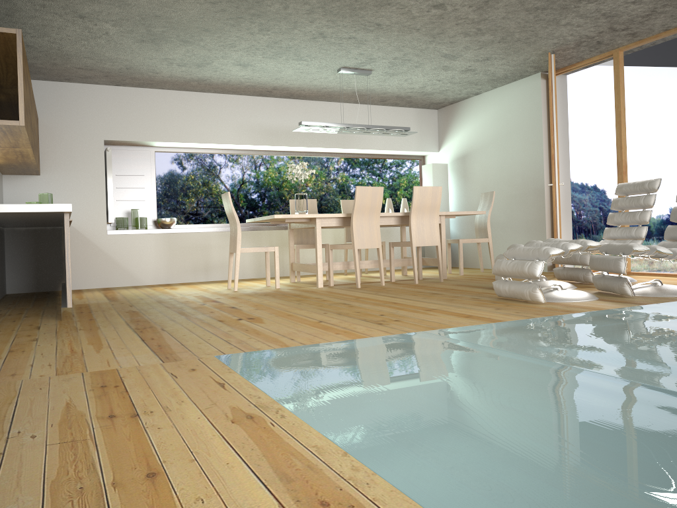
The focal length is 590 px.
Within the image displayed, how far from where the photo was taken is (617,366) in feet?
7.15

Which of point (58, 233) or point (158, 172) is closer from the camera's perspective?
point (58, 233)

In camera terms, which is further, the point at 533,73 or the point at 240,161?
the point at 240,161

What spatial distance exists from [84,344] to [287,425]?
1878 millimetres

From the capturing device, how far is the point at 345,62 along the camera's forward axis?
6508mm

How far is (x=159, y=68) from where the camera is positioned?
6491mm

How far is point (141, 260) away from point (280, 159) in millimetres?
2481

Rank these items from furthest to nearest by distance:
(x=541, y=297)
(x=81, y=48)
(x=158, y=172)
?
1. (x=158, y=172)
2. (x=81, y=48)
3. (x=541, y=297)

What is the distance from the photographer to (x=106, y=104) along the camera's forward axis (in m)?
7.10

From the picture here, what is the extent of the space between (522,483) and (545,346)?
1.50 metres

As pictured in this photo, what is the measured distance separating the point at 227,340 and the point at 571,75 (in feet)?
69.4

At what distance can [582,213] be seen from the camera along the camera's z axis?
21137 mm

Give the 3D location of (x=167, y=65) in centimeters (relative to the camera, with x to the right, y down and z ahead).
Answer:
(-187, -186, 640)

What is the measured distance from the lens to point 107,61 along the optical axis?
620 cm

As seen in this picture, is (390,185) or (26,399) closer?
(26,399)

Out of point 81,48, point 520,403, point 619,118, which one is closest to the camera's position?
point 520,403

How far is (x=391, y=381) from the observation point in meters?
2.07

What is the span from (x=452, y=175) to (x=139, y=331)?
631 cm

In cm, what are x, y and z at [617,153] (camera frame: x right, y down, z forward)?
(304, -90, 638)

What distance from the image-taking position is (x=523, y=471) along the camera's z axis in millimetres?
1255

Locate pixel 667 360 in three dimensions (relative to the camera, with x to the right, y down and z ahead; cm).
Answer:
(126, 47, 224)

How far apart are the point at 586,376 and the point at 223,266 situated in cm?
612

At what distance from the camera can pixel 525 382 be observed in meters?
1.99
